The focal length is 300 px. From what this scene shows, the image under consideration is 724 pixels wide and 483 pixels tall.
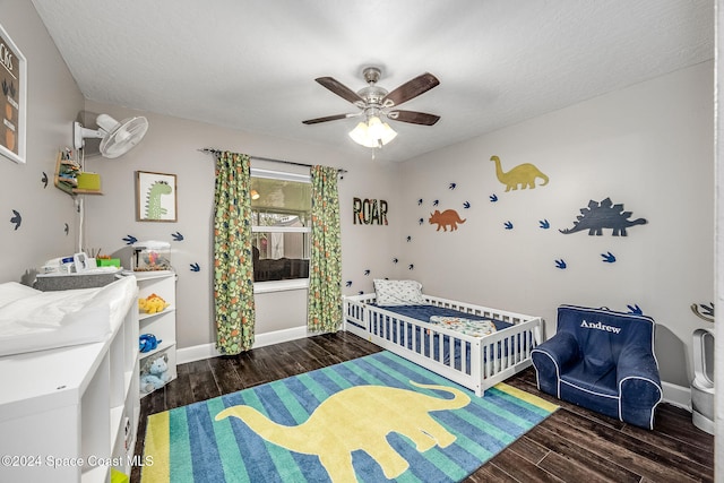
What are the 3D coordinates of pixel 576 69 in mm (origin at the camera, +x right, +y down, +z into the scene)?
(1577, -1265, 2174)

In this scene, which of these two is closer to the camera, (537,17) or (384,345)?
(537,17)

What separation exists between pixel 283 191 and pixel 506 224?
105 inches

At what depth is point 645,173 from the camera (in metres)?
2.37

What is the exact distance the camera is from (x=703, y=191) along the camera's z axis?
2.12 meters

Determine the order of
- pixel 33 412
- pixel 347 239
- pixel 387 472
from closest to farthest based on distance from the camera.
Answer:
pixel 33 412 < pixel 387 472 < pixel 347 239

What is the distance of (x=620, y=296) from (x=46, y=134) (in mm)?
4252

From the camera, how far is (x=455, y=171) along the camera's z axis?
3814mm

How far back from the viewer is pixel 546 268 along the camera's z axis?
294 cm

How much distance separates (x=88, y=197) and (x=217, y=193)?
1039mm

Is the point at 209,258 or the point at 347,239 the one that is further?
the point at 347,239

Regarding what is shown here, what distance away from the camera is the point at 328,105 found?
2711mm

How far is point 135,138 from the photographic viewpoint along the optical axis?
7.36ft

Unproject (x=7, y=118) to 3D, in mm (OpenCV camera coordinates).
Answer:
(-1527, -531, 1272)

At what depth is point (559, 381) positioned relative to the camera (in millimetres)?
2260

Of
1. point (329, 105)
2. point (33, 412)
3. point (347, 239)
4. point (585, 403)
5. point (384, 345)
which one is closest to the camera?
point (33, 412)

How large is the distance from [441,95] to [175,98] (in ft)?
7.64

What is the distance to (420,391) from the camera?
2393mm

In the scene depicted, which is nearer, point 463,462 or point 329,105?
point 463,462

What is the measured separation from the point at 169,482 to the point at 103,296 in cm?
118

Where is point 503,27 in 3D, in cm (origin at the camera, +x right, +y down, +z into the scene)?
(84, -127, 175)

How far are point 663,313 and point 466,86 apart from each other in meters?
2.37

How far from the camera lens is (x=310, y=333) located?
3791 mm
